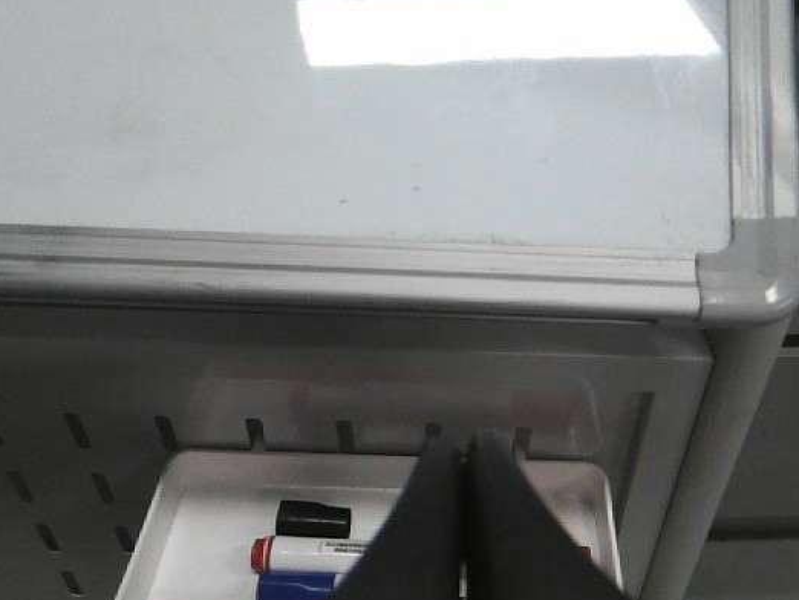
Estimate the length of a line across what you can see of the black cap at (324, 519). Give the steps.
Physical size ≈ 3.3 cm
Edges: (276, 517), (351, 521)
Size in pixels = √((351 − 276)² + (521 − 517)²) = 75 px
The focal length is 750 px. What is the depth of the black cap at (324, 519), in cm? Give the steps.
Distance from the camera = focal length × physical size / size in pixels = 750 × 3.3 / 75 = 33.0 cm
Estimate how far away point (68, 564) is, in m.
0.409
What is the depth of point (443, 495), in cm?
9.3
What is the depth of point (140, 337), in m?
0.275
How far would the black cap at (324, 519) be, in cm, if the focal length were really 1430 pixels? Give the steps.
Distance from the camera = focal length × physical size / size in pixels = 1430 × 3.3 / 75 = 62.9 cm
